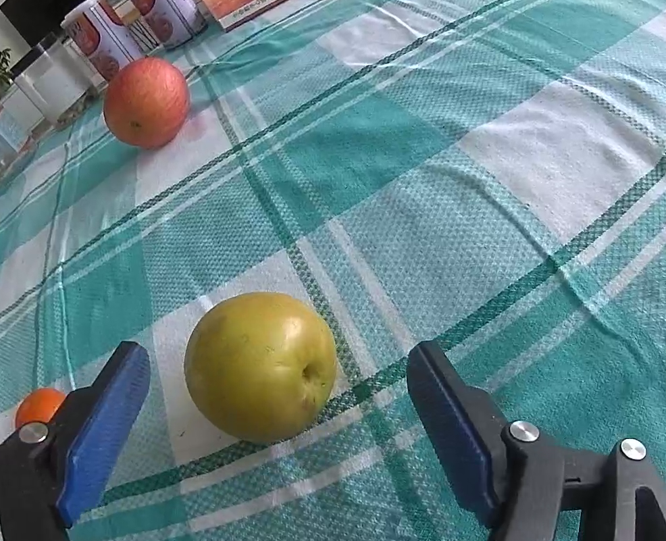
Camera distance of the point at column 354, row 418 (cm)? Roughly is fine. Around 13cm.
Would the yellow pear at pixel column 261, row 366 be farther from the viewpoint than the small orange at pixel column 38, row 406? Nope
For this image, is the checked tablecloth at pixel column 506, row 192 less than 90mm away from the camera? Nope
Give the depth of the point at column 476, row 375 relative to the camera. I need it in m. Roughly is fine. Estimated at 0.13m.
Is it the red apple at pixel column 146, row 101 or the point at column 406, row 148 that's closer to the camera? Closer: the point at column 406, row 148
